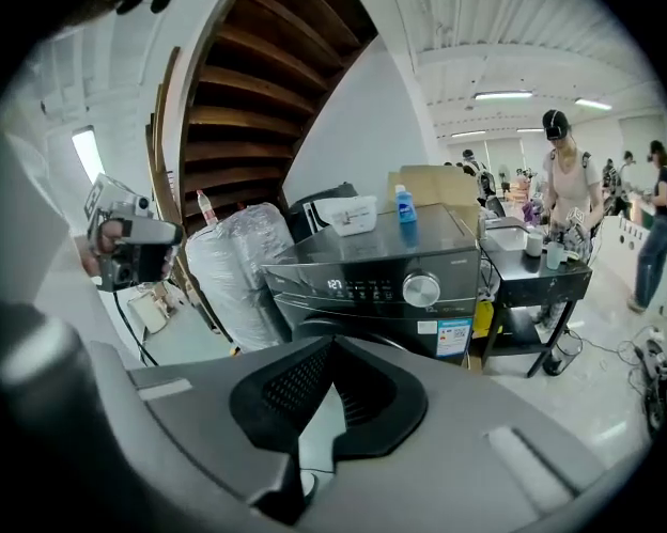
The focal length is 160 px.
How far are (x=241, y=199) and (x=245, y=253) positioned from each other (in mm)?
1225

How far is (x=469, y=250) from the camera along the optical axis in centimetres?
21.0

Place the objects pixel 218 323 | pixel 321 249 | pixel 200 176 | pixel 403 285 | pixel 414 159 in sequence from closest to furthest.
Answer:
1. pixel 403 285
2. pixel 321 249
3. pixel 200 176
4. pixel 414 159
5. pixel 218 323

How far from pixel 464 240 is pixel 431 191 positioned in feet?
2.593

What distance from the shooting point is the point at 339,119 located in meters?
1.274

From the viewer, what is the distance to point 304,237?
1.501 m

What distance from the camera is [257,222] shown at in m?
0.837

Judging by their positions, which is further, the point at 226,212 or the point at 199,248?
the point at 226,212

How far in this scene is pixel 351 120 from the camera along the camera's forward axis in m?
1.248

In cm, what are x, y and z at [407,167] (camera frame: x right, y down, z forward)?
(68.9, -91.9, 125.9)

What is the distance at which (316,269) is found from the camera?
1.224 ft

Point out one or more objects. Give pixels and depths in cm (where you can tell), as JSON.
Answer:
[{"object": "black cart", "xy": [534, 269]}, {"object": "dark front-loading washing machine", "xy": [379, 265], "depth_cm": 29.1}, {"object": "blue bottle", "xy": [404, 204], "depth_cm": 44.1}, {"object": "white box", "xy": [352, 213], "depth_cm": 48.1}]

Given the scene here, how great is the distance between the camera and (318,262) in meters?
0.376

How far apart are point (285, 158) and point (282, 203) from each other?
2.087 ft

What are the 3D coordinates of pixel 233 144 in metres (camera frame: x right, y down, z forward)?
(-0.864, -1.034, 1.040)

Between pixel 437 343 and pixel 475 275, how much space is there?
171 mm

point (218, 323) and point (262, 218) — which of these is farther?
point (218, 323)

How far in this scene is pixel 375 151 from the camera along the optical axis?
1342 mm
